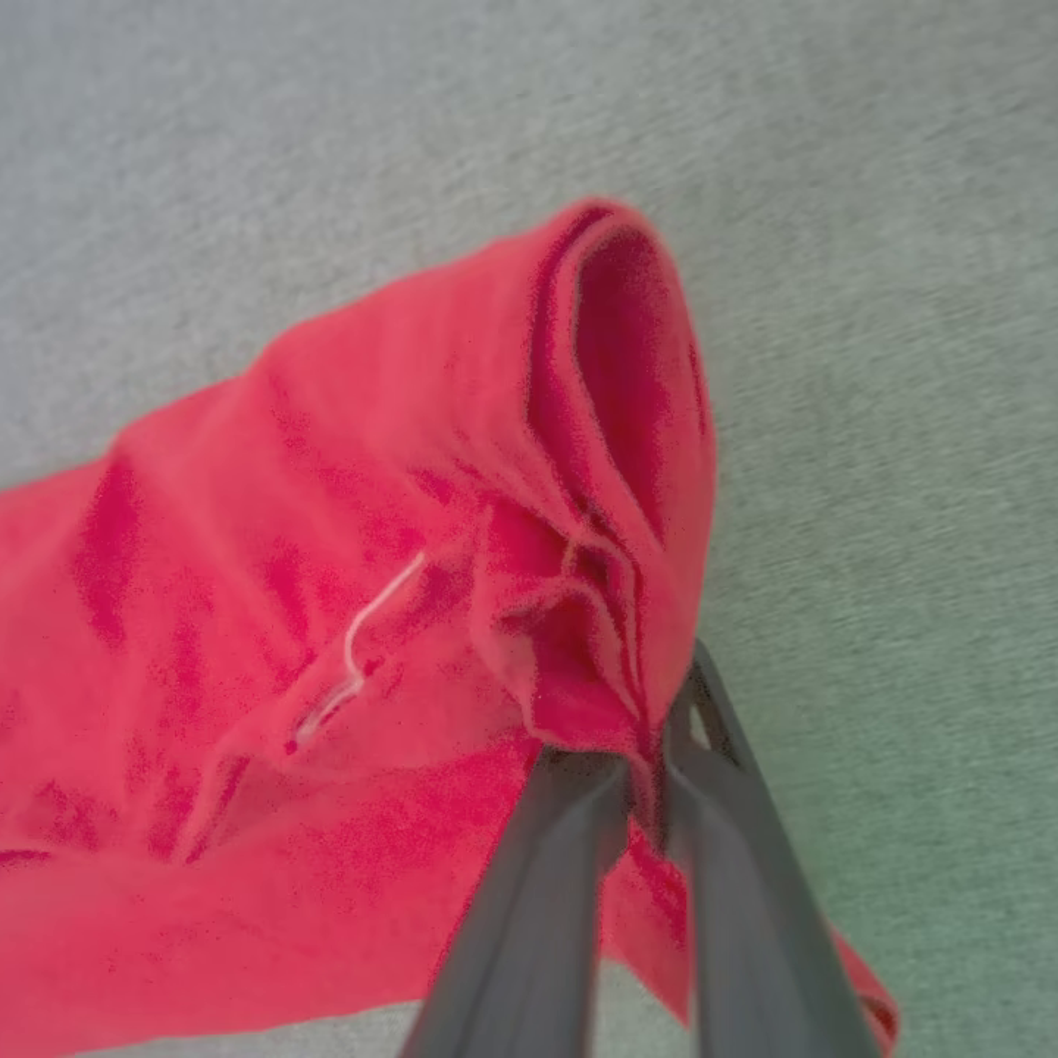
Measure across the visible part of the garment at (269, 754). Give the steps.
Physical span ~ 13.6 cm
Edge pixels: (116, 438), (388, 1001)
Span in the image = sqrt((388 - 116)**2 + (1001 - 438)**2) = 625 px
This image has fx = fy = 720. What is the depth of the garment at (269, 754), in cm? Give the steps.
Depth = focal length * physical span / span in the image = 720 * 13.6 / 625 = 15.7 cm
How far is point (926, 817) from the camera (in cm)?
13.3
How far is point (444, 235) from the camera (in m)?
0.154
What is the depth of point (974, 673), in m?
0.130
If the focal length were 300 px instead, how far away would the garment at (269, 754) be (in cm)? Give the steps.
Depth = focal length * physical span / span in the image = 300 * 13.6 / 625 = 6.5 cm
